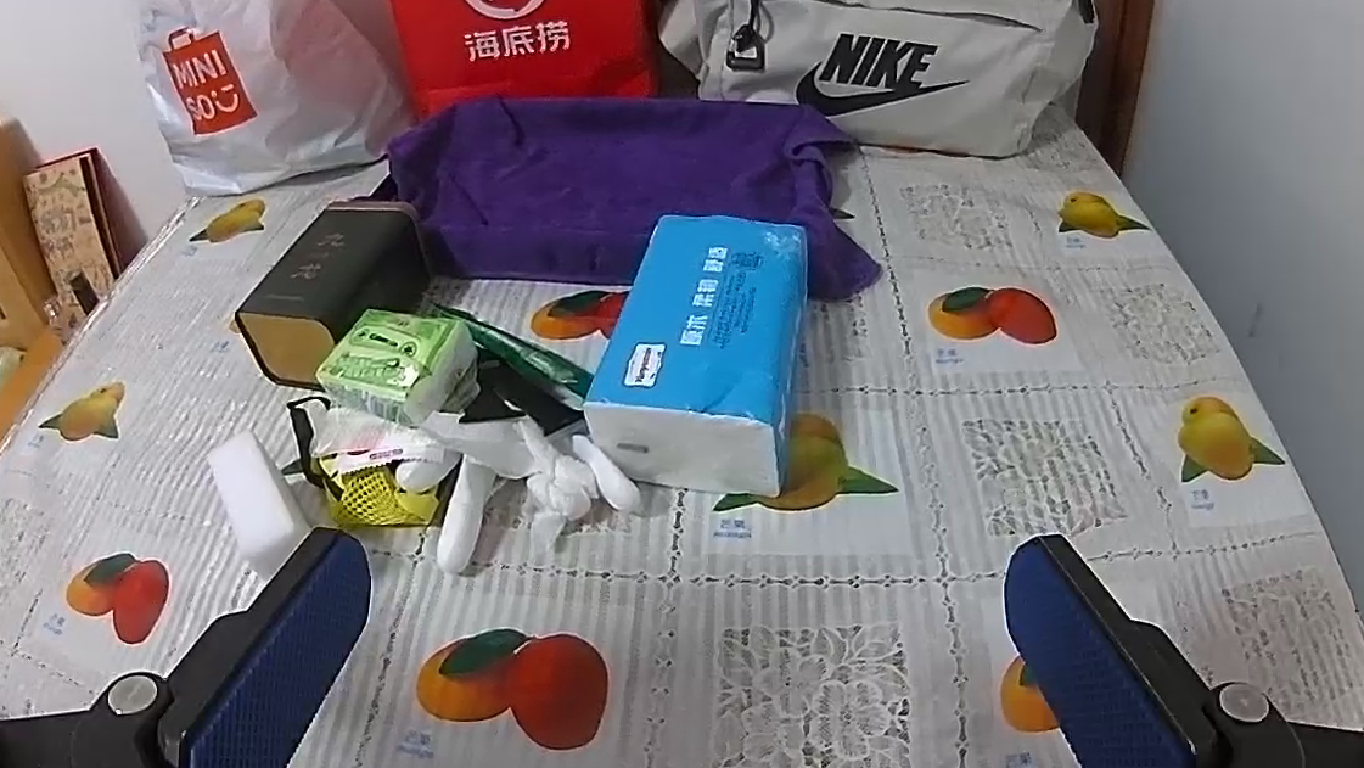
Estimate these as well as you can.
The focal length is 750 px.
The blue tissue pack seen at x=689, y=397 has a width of 0.089 m.
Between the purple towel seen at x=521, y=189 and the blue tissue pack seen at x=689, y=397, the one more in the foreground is the blue tissue pack.
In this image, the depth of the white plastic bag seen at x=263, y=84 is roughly 0.545 m.
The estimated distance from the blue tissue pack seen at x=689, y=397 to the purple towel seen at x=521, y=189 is 0.318 m.
